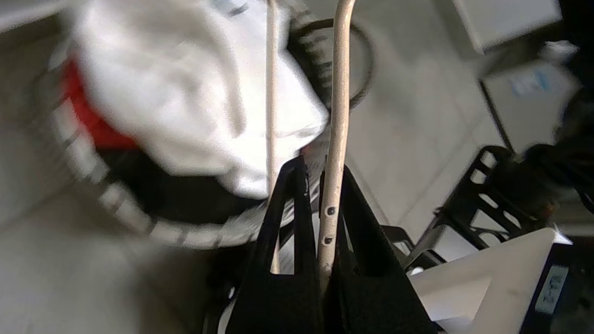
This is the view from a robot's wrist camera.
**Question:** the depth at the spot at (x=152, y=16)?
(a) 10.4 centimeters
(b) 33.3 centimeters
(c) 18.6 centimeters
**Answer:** b

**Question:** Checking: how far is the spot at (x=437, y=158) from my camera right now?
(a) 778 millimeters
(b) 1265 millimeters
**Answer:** b

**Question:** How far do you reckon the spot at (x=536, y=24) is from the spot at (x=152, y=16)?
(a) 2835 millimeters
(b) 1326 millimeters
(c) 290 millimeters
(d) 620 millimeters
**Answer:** b

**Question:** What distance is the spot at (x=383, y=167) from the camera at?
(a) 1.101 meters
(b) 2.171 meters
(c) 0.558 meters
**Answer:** a

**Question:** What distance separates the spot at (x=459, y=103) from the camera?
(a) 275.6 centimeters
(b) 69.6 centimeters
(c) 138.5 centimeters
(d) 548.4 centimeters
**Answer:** c

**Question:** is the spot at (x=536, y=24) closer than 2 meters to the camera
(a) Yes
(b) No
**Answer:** a

